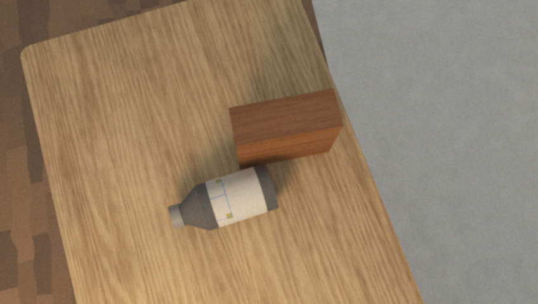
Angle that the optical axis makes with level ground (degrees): 75
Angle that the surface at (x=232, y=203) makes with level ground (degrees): 22
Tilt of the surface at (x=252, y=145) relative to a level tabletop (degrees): 89
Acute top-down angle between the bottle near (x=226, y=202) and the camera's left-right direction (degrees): 18
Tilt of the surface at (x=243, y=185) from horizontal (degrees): 10
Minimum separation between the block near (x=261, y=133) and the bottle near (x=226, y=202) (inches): 0.2
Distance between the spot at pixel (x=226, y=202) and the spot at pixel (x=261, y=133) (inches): 3.8
